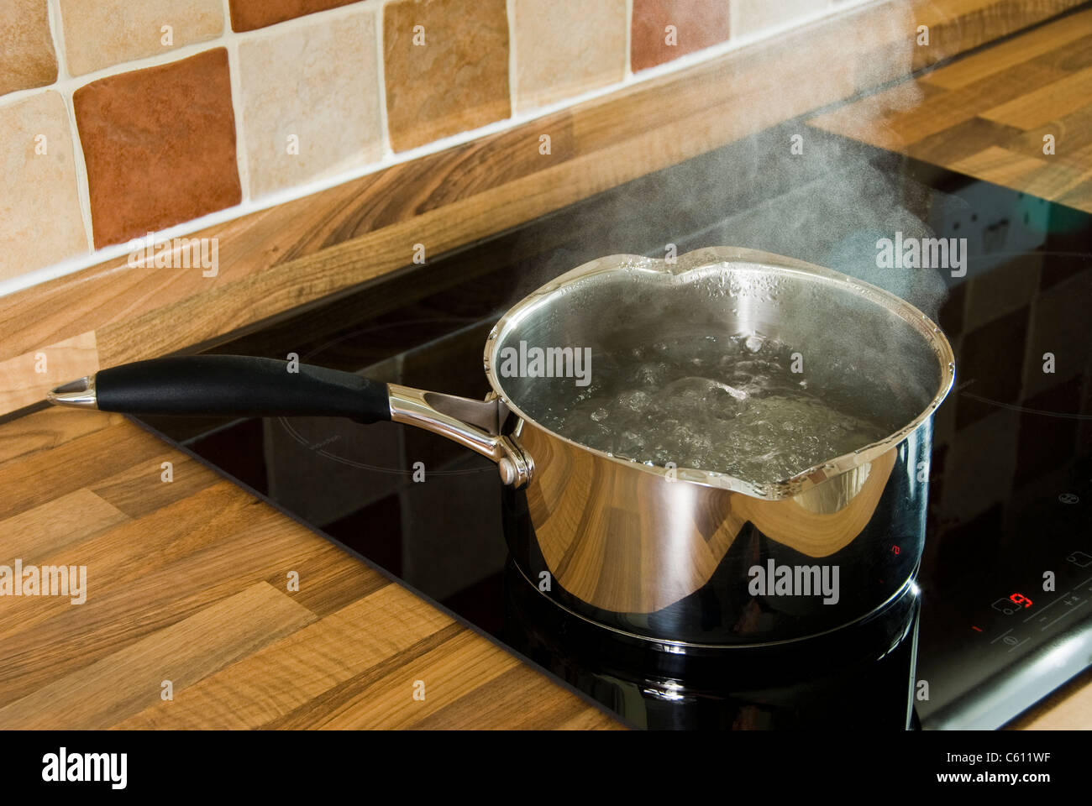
**How far are the surface at (265, 50) and the surface at (663, 274) from each other, in inches?**
8.5

**Give me the range from the camera to the stainless steel saucepan. [inches]**
27.3

**At what distance from the camera does the black pan handle appear, in inches?**
29.2

**how far the stainless steel saucepan at (626, 504) from the black pan handle at (228, 388)
[inches]**
6.4

**Range to the surface at (356, 70), in inches?**
36.8

